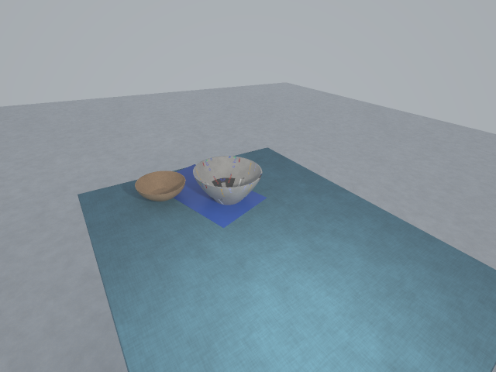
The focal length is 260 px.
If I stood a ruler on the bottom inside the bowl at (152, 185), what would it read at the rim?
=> about 4.6 cm
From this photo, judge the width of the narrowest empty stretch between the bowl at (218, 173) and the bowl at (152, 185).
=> about 4.1 cm
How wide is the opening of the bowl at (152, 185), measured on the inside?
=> about 14.7 cm
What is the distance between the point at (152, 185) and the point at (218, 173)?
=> about 22.2 cm
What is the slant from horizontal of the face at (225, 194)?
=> about 62 degrees
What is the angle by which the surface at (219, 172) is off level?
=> about 58 degrees
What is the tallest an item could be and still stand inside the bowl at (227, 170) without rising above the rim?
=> about 9.1 cm
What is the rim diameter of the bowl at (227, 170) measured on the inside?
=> about 20.5 cm
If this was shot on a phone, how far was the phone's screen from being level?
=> about 59 degrees
